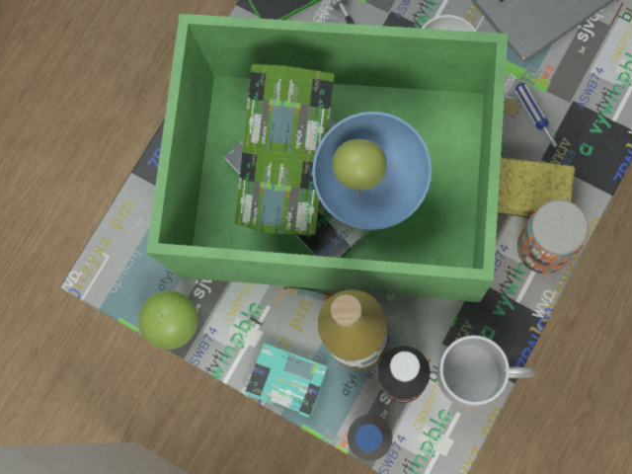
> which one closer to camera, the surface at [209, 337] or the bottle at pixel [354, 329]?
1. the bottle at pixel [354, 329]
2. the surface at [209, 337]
1
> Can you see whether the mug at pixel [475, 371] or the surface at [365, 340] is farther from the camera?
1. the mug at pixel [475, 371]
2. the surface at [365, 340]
1
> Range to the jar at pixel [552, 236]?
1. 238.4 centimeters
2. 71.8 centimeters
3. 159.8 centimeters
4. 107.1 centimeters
4
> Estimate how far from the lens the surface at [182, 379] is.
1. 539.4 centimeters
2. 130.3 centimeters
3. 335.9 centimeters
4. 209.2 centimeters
4
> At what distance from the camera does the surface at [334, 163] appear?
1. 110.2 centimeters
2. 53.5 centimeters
1
